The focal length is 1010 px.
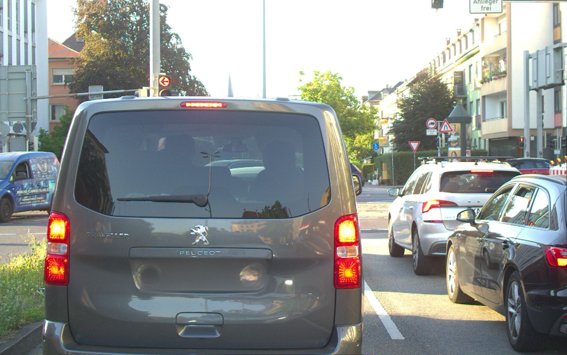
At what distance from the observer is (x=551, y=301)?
23.9 feet

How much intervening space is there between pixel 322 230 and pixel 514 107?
69.1 m

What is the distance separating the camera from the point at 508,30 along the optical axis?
73.1 meters

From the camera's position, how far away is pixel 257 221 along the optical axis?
214 inches

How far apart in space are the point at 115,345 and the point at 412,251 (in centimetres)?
1115

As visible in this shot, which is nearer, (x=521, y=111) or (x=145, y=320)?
(x=145, y=320)

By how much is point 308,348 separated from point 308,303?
24 cm

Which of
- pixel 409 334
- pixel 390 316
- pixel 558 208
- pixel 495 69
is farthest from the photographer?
pixel 495 69

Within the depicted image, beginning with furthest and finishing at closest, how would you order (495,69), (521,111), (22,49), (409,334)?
(22,49) → (495,69) → (521,111) → (409,334)

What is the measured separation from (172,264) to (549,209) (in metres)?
3.90

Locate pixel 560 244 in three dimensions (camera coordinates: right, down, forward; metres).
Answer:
(2.11, 0.53, 7.69)

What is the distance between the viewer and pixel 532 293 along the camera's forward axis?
821 cm

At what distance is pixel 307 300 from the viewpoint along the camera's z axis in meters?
5.52

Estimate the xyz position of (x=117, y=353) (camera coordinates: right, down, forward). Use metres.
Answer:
(-0.90, 0.98, 5.56)

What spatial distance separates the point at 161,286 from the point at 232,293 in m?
0.41

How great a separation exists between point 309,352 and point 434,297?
6369 mm

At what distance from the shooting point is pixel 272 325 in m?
5.49

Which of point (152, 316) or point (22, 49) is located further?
point (22, 49)

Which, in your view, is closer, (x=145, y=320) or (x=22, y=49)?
(x=145, y=320)

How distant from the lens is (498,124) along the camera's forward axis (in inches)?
2820

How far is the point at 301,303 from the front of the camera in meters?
5.53

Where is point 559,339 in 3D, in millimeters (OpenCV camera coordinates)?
(2058, 1215, 7506)

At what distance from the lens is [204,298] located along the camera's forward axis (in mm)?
5522
